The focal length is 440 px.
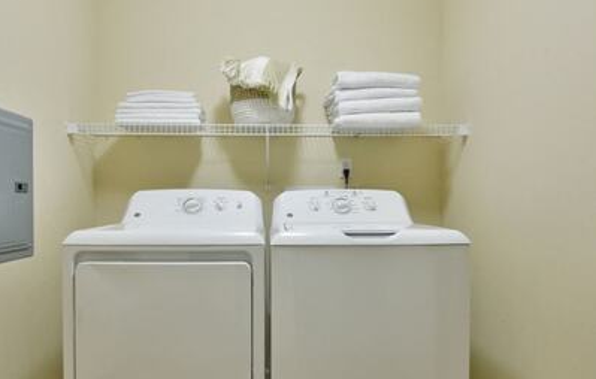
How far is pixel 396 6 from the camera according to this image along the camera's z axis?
7.60 feet

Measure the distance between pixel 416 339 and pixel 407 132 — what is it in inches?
38.6

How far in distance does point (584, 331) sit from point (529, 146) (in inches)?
24.1

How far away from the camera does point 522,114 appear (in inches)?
62.7

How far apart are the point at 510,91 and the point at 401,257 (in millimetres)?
781

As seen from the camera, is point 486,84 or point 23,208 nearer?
point 23,208

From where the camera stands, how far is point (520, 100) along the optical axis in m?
1.60

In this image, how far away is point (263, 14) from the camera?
7.38 feet

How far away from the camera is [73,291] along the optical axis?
4.24ft

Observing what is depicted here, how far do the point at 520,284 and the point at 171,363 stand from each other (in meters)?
1.22

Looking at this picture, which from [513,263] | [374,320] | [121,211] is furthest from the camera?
[121,211]

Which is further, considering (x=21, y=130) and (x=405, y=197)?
(x=405, y=197)

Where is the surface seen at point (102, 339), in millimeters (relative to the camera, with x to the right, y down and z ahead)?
(-608, 465, 1286)

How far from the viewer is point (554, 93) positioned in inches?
55.7

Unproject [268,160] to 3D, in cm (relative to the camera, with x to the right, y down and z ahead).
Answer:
(-16, -14, 221)

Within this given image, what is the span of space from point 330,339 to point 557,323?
0.69m

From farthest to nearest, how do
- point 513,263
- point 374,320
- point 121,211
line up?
point 121,211
point 513,263
point 374,320

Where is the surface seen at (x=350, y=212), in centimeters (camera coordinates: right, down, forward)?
(20, 10, 178)

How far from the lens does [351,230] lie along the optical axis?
1423 millimetres

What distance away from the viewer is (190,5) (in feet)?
7.31

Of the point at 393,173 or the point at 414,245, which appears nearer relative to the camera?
the point at 414,245

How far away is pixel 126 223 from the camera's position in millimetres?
1680

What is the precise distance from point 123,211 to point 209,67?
2.80 ft
